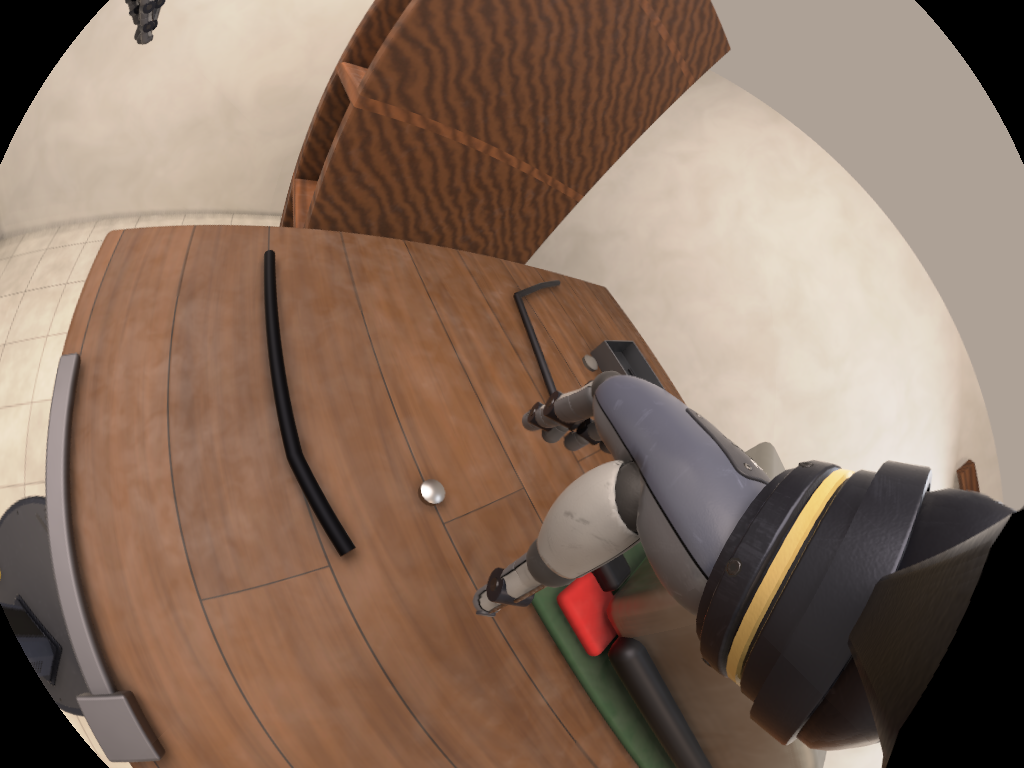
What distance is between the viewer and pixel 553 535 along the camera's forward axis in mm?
102

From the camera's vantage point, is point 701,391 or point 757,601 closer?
point 757,601

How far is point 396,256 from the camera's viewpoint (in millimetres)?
541

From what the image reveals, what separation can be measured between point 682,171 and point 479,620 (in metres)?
2.505

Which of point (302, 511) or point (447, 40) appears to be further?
point (447, 40)

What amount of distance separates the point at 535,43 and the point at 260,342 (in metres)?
0.695

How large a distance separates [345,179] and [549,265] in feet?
7.346

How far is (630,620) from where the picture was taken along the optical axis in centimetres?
29.2

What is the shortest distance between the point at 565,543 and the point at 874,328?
2.247 m

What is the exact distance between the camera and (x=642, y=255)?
6.734 ft

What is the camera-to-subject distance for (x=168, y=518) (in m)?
0.160

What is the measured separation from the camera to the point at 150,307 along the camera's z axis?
21.9 cm

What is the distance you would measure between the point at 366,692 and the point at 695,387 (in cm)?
217.1

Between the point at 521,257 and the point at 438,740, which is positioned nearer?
the point at 438,740

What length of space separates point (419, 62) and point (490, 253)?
0.602m

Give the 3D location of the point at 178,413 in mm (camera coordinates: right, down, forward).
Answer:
(-321, 28, 208)

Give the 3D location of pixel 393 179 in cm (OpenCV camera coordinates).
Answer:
(-24.7, -42.6, 57.9)

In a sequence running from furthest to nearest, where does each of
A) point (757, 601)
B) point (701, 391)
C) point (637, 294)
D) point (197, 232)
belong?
point (637, 294) → point (701, 391) → point (197, 232) → point (757, 601)

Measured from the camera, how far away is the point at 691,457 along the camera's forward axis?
78mm

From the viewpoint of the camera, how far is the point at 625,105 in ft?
1.996

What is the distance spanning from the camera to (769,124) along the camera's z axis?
48.20 inches

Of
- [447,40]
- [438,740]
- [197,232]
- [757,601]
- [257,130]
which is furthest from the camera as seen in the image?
[257,130]

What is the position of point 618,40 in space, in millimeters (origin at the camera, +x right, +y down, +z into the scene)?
(230, -743, 424)
